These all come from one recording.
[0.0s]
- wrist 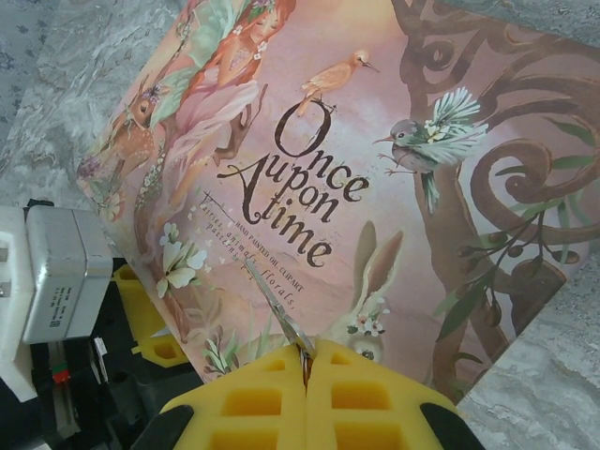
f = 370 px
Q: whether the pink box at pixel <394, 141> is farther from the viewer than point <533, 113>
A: yes
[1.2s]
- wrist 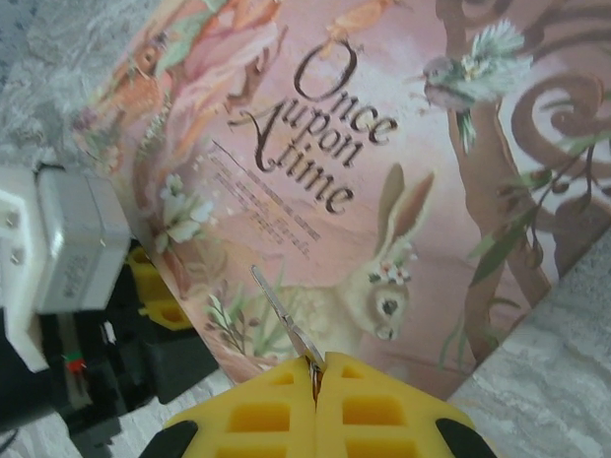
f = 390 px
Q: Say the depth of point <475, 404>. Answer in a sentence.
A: Looking through the camera, point <475, 404> is about 0.172 m away.
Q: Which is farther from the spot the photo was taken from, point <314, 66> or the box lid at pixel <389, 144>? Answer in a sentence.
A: Seen from the camera, of point <314, 66> and the box lid at pixel <389, 144> the further one is point <314, 66>.
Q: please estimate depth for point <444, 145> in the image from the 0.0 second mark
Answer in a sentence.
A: Point <444, 145> in the image from the 0.0 second mark appears at a camera distance of 0.126 m.
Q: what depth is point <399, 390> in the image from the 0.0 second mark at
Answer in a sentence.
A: The distance from the camera to point <399, 390> in the image from the 0.0 second mark is 0.068 m.
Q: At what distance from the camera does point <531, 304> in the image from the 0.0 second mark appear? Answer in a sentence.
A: The camera sees point <531, 304> in the image from the 0.0 second mark at a depth of 0.102 m.
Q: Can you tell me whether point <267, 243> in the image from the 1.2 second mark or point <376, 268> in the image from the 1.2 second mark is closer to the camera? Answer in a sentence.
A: Of point <267, 243> in the image from the 1.2 second mark and point <376, 268> in the image from the 1.2 second mark, the one in front from the camera's view is point <376, 268> in the image from the 1.2 second mark.
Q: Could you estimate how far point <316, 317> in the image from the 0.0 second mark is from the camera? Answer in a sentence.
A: Seen from the camera, point <316, 317> in the image from the 0.0 second mark lies at a depth of 0.133 m.
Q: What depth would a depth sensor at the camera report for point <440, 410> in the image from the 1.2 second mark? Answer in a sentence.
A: Point <440, 410> in the image from the 1.2 second mark appears at a camera distance of 0.065 m.
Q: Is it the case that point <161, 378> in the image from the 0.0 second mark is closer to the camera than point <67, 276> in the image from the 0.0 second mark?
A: no
